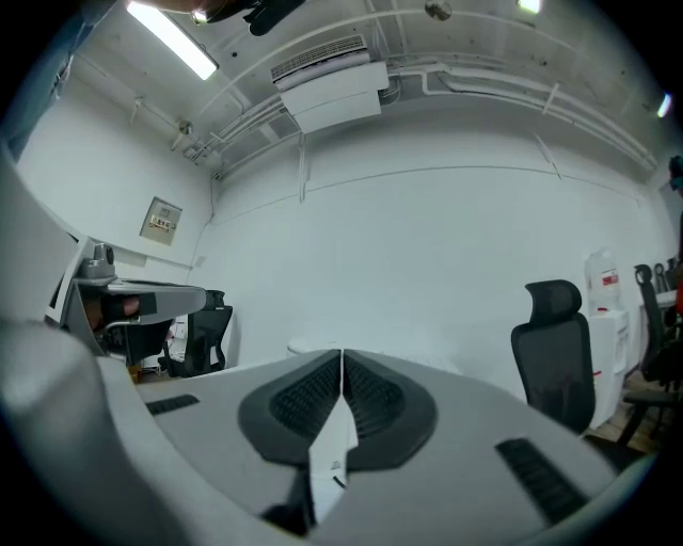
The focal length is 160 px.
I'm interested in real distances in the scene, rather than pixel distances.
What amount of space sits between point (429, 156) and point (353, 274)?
1.139m

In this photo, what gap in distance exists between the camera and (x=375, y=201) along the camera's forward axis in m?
1.128

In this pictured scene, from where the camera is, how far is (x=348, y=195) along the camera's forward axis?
1.218 m

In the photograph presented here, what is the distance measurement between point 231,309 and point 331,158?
67.48 inches

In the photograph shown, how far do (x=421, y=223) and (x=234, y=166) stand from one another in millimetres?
2575

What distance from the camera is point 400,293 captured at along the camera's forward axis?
0.943m

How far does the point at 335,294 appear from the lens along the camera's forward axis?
3.574 feet

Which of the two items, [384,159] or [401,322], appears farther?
[384,159]

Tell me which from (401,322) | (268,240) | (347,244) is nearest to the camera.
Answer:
(401,322)

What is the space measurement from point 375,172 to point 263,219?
1.167 m

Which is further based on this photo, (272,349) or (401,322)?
(272,349)

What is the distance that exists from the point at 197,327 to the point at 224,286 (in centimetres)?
62.8

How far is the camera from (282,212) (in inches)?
56.56

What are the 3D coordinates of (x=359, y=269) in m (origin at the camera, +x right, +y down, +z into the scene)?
(0.117, -0.005, 1.068)

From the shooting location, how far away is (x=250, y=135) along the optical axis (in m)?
1.558

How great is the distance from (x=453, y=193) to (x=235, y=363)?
240.4 cm

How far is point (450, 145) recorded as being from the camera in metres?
0.991

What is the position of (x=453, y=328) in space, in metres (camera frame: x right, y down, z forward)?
(0.649, 0.344, 0.797)

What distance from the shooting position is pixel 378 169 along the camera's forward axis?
1175 millimetres

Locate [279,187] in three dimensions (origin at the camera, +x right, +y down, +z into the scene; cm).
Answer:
(-66.3, -88.1, 153.4)

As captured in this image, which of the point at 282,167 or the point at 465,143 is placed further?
the point at 282,167

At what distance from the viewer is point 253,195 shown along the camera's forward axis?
5.519 feet

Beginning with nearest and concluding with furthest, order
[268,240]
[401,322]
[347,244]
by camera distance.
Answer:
[401,322] → [347,244] → [268,240]
